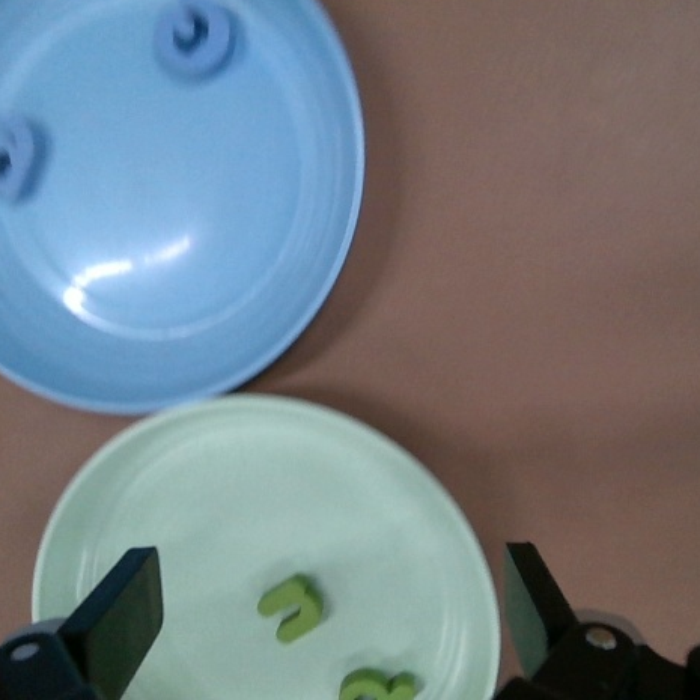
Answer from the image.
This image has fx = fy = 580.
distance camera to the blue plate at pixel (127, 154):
0.242 meters
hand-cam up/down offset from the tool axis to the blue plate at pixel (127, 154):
up 0.128 meters
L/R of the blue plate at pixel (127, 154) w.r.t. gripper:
left
